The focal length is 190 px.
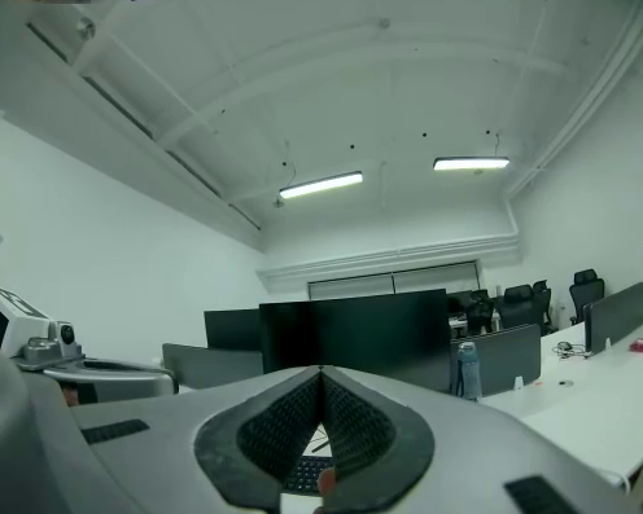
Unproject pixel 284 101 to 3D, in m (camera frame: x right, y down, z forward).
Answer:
(-0.441, -1.875, 2.005)

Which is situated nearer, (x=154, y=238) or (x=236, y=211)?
(x=154, y=238)

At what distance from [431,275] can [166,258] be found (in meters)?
4.42

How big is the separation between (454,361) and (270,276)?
3.92m

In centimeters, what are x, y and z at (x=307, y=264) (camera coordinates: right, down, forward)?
(-26.8, 15.1, 382.3)

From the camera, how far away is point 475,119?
6.662 ft

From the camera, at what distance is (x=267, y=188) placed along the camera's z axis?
3.19 m

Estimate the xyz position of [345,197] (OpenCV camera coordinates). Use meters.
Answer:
(0.466, -1.170, 3.737)

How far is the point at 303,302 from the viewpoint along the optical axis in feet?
1.90

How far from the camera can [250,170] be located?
10.042 ft

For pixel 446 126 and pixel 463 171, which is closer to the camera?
pixel 446 126

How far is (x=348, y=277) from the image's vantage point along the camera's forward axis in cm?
401.7

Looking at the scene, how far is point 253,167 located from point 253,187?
14.14 inches

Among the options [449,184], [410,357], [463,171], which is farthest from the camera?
[449,184]

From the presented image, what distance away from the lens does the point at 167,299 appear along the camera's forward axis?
75.72 inches

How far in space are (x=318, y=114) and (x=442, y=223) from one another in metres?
2.83

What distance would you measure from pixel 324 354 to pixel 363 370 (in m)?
0.13

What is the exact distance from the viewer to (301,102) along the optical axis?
6.704 feet

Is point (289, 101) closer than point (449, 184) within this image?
Yes

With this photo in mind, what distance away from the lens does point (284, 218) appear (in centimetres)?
431.0

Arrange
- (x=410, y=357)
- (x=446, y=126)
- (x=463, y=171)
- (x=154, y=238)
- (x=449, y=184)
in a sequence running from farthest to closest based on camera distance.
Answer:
(x=449, y=184), (x=463, y=171), (x=446, y=126), (x=154, y=238), (x=410, y=357)

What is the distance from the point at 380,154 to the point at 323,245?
6.389 feet

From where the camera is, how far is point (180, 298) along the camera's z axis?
6.895 feet
